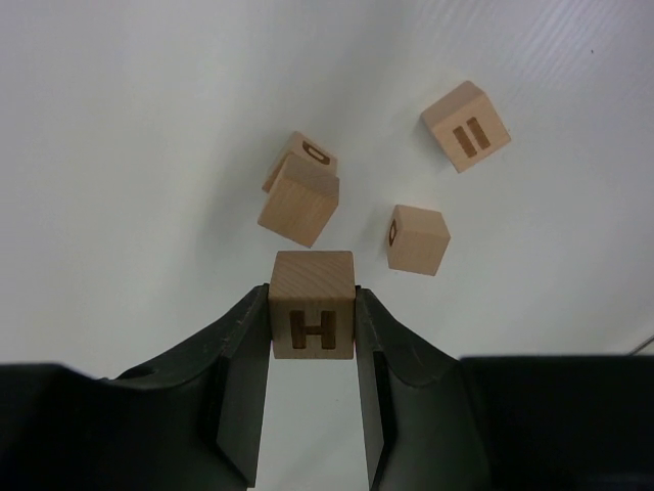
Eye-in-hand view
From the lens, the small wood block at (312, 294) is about 13 cm away.
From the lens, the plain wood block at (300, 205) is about 19 cm away.
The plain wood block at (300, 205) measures 3 cm across.
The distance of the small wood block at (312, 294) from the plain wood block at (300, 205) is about 6 cm.
